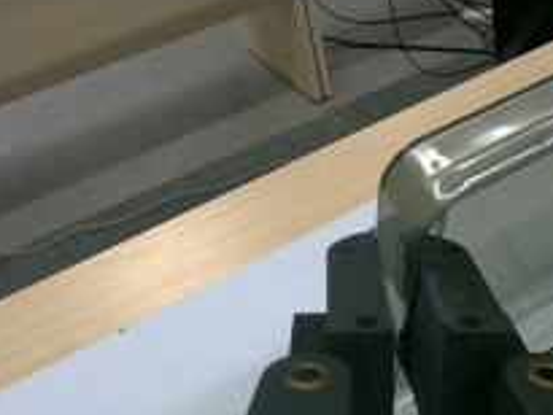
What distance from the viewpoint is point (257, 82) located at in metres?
2.02

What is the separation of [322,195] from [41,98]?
7.011ft

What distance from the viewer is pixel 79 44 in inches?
58.92

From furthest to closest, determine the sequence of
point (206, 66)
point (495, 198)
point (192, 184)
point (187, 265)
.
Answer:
1. point (206, 66)
2. point (192, 184)
3. point (187, 265)
4. point (495, 198)

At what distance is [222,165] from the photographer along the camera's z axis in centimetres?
166.5

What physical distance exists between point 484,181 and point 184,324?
0.23 m

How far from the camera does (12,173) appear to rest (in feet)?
6.19

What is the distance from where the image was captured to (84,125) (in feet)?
6.71

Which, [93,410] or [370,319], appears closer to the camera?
[370,319]

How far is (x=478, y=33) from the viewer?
6.287 ft

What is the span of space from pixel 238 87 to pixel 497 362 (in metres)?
2.00

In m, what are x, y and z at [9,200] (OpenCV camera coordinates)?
(-0.752, -0.016, 1.766)

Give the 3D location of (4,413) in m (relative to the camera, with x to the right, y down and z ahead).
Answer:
(-0.126, 0.097, 0.283)

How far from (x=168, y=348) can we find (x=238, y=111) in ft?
5.41

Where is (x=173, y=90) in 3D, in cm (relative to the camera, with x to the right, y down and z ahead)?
(-34.6, -40.3, 211.1)

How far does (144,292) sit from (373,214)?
0.471ft

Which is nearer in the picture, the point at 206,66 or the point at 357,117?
the point at 357,117

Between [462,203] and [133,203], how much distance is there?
157.7cm

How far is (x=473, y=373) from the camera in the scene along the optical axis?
0.243 feet

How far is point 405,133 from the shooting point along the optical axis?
1.389 feet

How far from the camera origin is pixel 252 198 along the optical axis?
0.41 meters

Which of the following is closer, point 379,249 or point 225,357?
point 379,249

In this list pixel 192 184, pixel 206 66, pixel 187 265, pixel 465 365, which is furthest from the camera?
pixel 206 66
